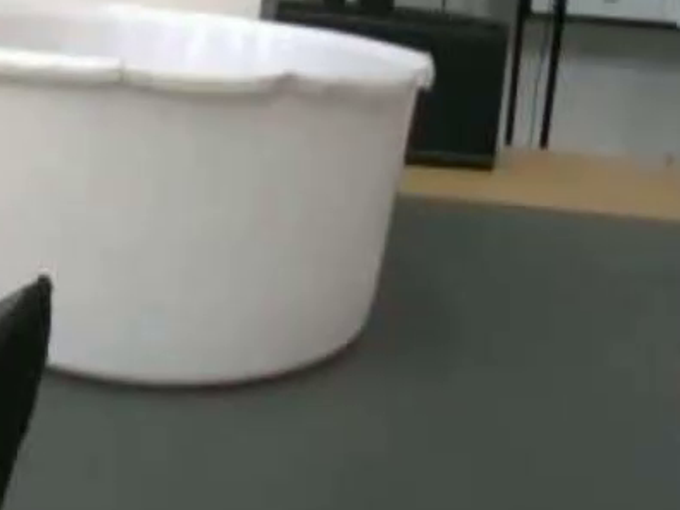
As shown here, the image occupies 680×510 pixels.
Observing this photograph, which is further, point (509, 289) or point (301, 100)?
point (509, 289)

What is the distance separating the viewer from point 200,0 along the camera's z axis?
82.8 centimetres

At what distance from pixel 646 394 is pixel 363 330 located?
0.130m

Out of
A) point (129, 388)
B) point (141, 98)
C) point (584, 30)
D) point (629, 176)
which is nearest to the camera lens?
point (141, 98)

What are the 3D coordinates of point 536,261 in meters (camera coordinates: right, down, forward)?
(0.120, 0.004, 0.519)

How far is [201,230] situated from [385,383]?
4.00 inches

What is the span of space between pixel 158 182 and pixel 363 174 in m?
0.083

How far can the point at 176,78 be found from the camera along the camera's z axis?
0.278 metres

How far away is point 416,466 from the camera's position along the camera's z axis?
1.005ft

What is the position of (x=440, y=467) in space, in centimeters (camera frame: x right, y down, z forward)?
(3.7, 5.9, 30.8)

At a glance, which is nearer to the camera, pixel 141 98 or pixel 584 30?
pixel 141 98

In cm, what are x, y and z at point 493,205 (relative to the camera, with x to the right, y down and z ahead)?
(11.4, -2.7, 63.0)

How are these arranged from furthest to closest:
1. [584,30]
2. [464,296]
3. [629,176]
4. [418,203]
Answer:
[584,30]
[629,176]
[418,203]
[464,296]

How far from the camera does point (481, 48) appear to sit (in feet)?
2.343

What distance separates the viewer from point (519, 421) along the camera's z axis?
34.3cm

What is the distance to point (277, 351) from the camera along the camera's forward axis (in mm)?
340

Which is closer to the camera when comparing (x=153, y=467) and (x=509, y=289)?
(x=153, y=467)

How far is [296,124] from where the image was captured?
304 mm

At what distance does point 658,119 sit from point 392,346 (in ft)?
9.839

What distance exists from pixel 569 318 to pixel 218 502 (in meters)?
0.238

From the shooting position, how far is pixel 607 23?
287.4 cm

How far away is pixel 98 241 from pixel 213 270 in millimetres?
43

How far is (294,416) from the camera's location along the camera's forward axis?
1.076 ft
